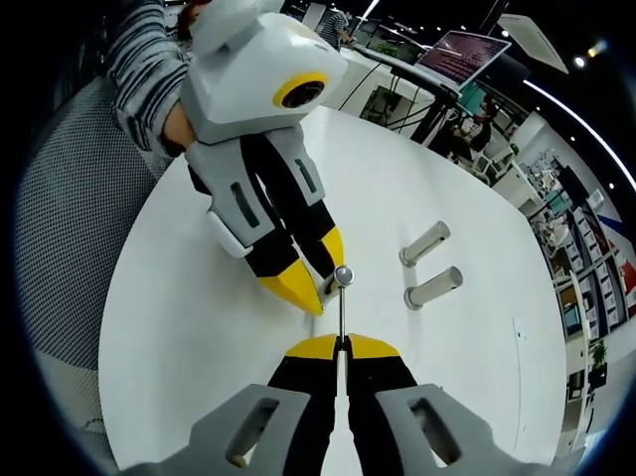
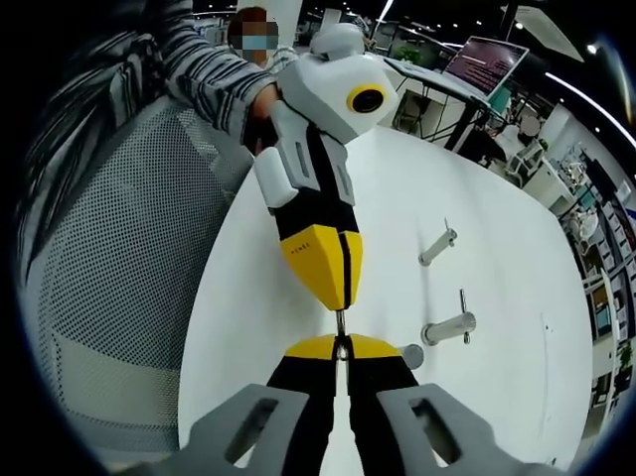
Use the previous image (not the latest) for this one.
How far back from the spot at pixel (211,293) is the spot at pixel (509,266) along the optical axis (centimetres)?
Just about 19.6 centimeters.
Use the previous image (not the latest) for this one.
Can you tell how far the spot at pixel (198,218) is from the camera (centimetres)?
Somewhere near 17.3 centimeters.
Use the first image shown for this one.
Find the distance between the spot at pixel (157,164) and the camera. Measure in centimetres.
Approximately 19.3 centimeters.
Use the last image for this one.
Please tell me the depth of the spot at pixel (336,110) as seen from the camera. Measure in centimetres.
I'd estimate 12.3 centimeters.
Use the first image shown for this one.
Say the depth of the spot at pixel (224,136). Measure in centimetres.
Estimated at 8.6 centimeters.
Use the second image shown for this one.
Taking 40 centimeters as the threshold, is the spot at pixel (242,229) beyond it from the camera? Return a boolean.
False
